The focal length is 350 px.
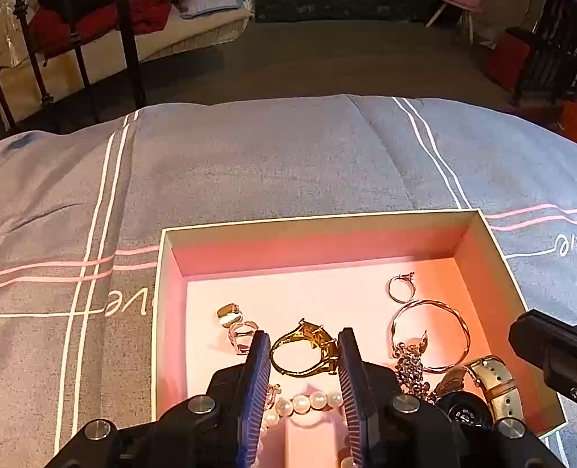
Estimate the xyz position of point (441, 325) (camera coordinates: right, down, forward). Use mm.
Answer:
(99, 59, 207)

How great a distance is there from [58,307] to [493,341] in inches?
12.10

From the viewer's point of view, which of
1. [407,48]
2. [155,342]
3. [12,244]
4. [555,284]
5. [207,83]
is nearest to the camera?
[155,342]

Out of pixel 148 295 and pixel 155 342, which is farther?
pixel 148 295

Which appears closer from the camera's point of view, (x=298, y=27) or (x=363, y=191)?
(x=363, y=191)

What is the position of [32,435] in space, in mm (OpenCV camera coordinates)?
(-170, 127, 153)

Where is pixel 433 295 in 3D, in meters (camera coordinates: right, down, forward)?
(0.099, 0.041, 0.221)

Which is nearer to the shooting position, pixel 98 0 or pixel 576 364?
pixel 576 364

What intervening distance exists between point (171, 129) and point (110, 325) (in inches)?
8.25

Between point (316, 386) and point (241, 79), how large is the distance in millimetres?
1533

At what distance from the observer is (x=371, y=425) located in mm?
71

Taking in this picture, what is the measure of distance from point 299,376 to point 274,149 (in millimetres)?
206

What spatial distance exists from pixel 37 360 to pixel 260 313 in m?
0.17

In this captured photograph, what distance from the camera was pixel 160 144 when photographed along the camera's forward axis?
31.5cm

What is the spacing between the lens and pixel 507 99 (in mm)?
1547

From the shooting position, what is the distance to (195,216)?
0.27m

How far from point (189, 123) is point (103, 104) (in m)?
1.23

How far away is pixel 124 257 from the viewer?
241mm

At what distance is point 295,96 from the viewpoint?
139.4 centimetres

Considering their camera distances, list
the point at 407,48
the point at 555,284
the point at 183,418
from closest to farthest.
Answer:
the point at 183,418, the point at 555,284, the point at 407,48

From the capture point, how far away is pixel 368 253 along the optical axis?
230 millimetres

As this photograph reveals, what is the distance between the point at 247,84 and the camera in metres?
1.45

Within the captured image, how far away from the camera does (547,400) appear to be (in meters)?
0.13
